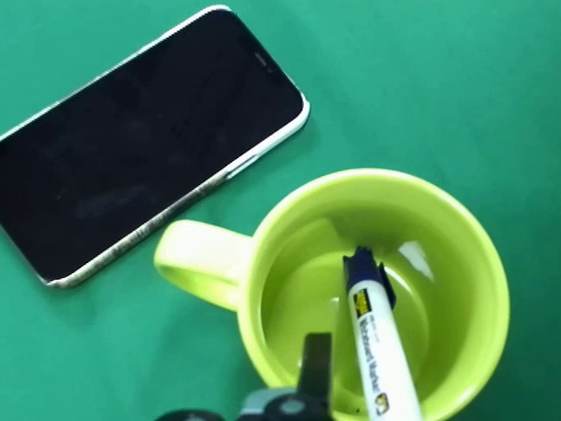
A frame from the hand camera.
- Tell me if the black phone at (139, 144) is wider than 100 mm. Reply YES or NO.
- NO
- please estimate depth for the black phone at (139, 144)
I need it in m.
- The black phone at (139, 144) sits about 0.278 m away.
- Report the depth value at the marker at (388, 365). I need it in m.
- I'd estimate 0.186 m.
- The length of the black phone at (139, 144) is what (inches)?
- Roughly 5.7 in at its longest.
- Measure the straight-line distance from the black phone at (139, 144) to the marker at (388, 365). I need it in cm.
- Close to 17.0 cm.
